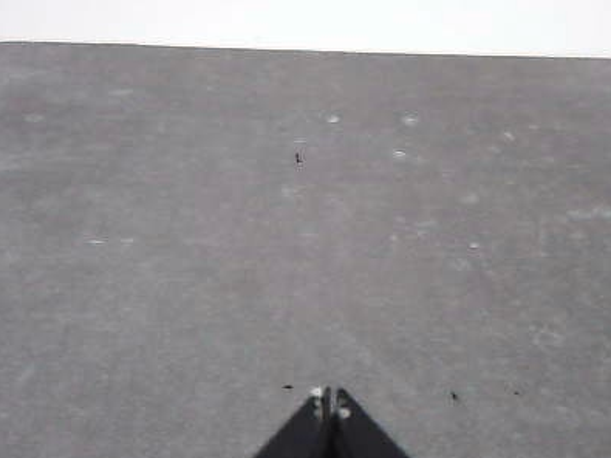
Q: dist the point at (345,252) to the point at (0,352)?
1. 349 millimeters
2. 187 millimeters
3. 101 millimeters
4. 649 millimeters
A: 2
Q: How far are the point at (322,231) and the point at (525,225) from each other?
1. 129 millimeters
2. 65 millimeters
A: 1
Q: Where along the depth axis is the point at (359,22), counting from the camera?
1. 736 millimeters
2. 1035 millimeters
A: 1
Q: How far off is the point at (359,22) from the point at (129,381)?
1. 126 millimeters
2. 257 millimeters
3. 527 millimeters
A: 3
Q: Which is more close to camera, the point at (322,231) or the point at (0,352)?
1. the point at (0,352)
2. the point at (322,231)
A: 1
Q: What distance separates the point at (307,311) from the camera?
1. 357 millimeters
2. 168 millimeters
A: 1
Q: the depth at the point at (129,381)?
1. 310 millimeters
2. 463 millimeters
3. 208 millimeters
4. 691 millimeters
A: 1
